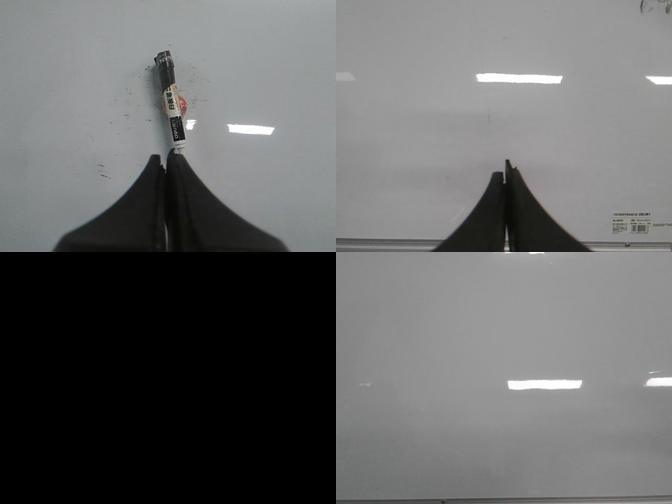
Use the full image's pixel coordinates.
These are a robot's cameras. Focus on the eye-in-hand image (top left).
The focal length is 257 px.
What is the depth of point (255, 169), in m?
0.321
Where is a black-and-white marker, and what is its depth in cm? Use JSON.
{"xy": [173, 112], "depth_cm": 29.7}
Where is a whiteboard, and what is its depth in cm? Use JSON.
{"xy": [273, 62], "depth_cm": 33.4}
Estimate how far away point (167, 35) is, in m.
0.335
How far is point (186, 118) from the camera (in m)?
0.324
